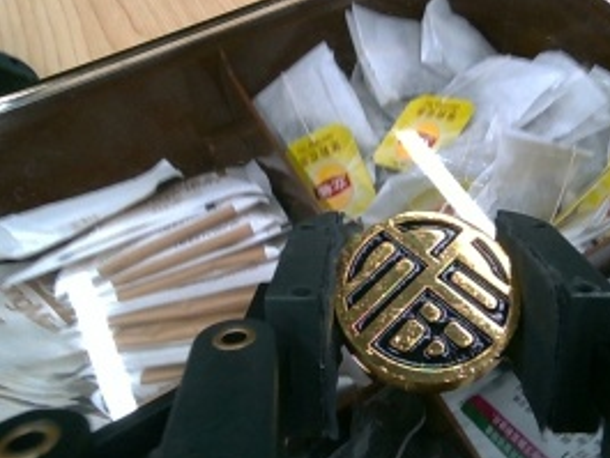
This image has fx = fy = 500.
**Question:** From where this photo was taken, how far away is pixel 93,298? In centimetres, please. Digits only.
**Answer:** 15.2

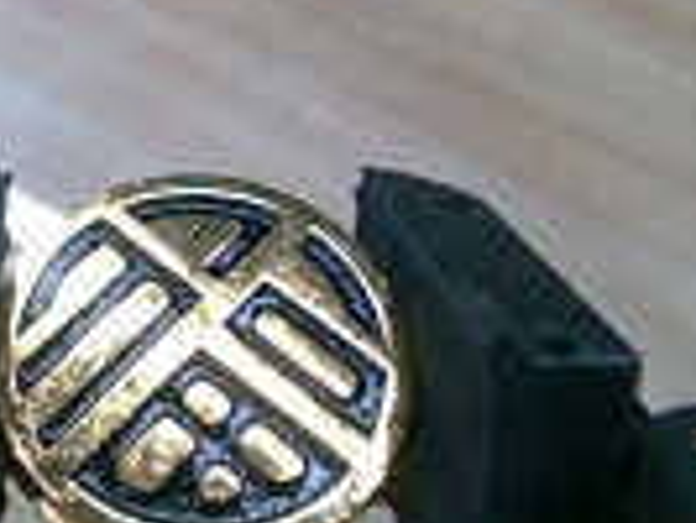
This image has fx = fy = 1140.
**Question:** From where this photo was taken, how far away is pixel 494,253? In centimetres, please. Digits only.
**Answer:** 8.8

